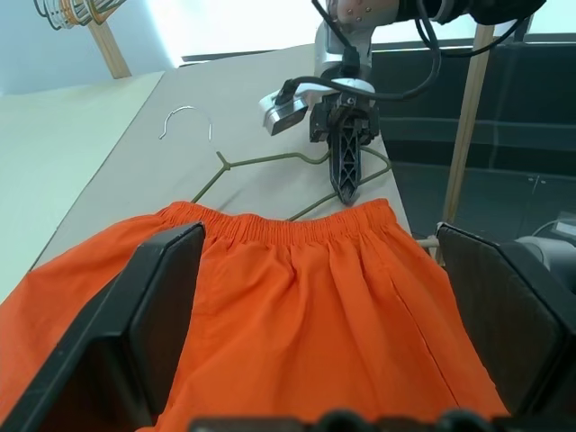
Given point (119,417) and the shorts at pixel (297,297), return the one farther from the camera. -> shorts at pixel (297,297)
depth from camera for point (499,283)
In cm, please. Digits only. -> 7.5
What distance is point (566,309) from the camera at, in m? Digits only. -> 0.062
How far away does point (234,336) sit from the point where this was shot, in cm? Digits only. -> 24.8
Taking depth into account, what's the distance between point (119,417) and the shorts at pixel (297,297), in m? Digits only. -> 0.209
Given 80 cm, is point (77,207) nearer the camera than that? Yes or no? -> Yes.
